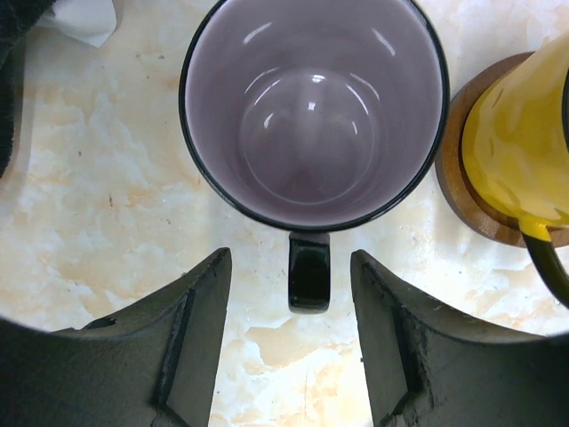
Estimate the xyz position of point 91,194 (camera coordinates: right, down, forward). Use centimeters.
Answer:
(-12.1, -1.2, 21.0)

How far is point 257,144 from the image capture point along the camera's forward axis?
19.9 centimetres

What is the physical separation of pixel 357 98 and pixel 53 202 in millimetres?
191

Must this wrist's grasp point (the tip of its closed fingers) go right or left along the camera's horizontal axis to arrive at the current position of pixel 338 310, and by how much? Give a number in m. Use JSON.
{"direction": "right", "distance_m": 0.028}

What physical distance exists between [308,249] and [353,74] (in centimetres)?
9.5

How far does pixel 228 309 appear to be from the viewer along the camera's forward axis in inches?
8.25

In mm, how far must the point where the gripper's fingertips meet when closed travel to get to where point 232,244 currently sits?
69

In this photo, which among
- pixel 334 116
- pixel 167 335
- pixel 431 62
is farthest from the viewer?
pixel 334 116

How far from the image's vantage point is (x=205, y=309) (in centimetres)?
10.7

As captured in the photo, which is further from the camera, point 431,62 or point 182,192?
point 182,192

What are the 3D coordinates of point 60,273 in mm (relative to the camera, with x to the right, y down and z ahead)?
(-141, 37, 212)

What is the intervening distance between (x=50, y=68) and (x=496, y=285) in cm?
29.8

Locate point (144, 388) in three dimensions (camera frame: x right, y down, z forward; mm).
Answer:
(-27, 33, 65)

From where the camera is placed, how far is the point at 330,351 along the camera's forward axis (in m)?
0.209

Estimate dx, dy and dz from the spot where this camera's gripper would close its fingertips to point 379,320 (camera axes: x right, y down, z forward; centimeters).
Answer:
(2.5, 1.1, -5.0)

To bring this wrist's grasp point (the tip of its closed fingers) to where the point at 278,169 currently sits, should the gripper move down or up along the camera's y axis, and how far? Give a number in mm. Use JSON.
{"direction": "up", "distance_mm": 45}

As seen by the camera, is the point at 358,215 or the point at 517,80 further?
the point at 517,80

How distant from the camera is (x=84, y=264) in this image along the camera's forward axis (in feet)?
0.693

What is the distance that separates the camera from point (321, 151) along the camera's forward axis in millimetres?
199

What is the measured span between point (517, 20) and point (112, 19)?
0.234m

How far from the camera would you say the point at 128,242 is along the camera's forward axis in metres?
0.210

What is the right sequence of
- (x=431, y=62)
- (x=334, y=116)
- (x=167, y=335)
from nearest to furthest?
(x=167, y=335) < (x=431, y=62) < (x=334, y=116)

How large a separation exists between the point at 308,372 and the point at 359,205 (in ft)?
0.425

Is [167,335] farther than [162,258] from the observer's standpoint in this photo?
No

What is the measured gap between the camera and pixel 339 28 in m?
0.137

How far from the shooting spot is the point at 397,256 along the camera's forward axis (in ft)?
0.675

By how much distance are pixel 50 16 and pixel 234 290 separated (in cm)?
16.6
